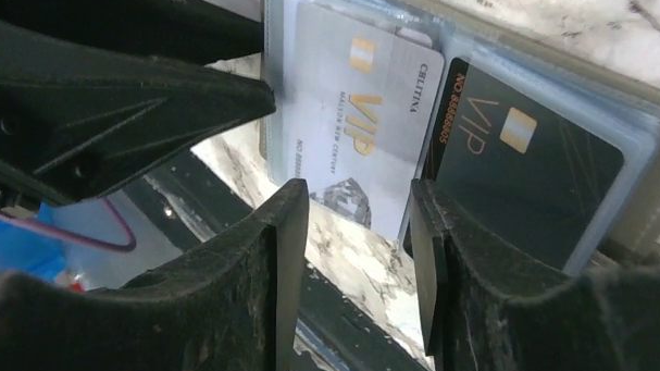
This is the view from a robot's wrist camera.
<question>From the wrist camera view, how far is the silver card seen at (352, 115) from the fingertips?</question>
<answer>3.0 cm</answer>
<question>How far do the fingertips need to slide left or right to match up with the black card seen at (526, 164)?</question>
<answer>right 4.7 cm</answer>
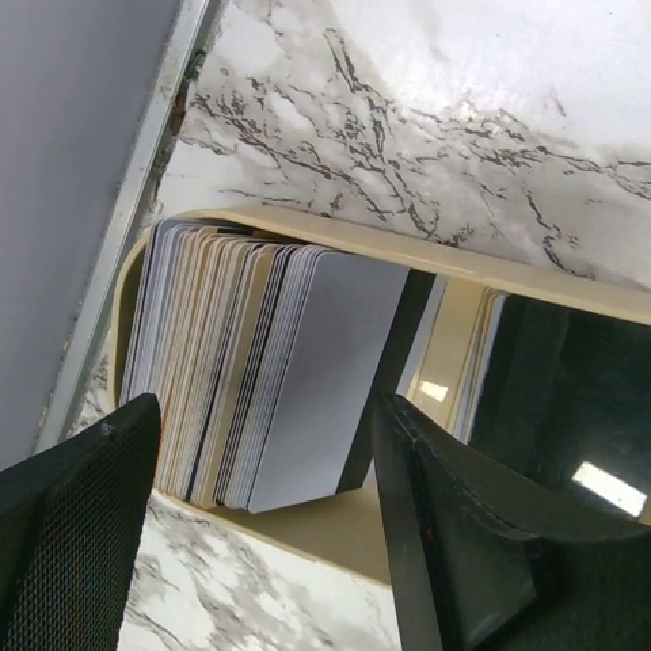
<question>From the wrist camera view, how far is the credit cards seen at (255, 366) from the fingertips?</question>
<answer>2.0 cm</answer>
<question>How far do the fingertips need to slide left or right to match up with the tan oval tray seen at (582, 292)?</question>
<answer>right 7.9 cm</answer>
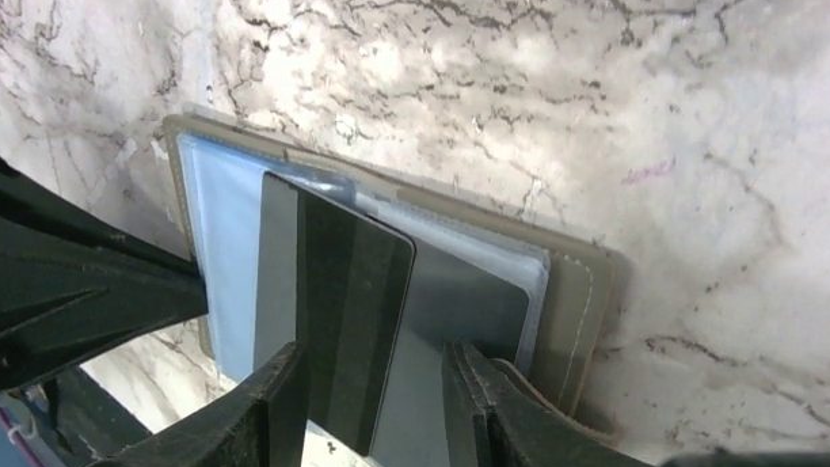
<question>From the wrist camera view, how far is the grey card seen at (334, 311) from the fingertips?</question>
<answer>3.7 cm</answer>
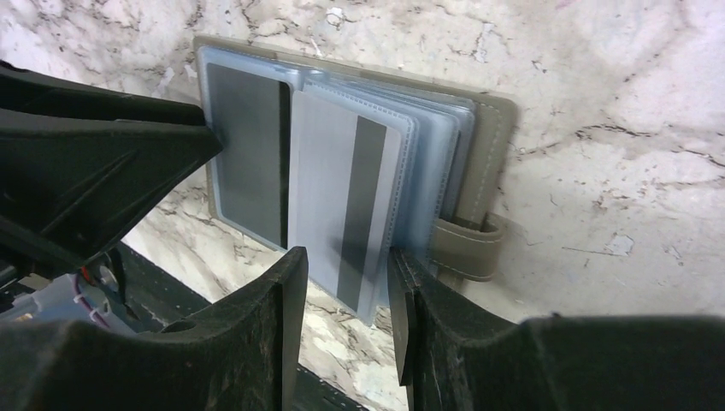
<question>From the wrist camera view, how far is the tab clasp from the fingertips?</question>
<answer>4.6 cm</answer>
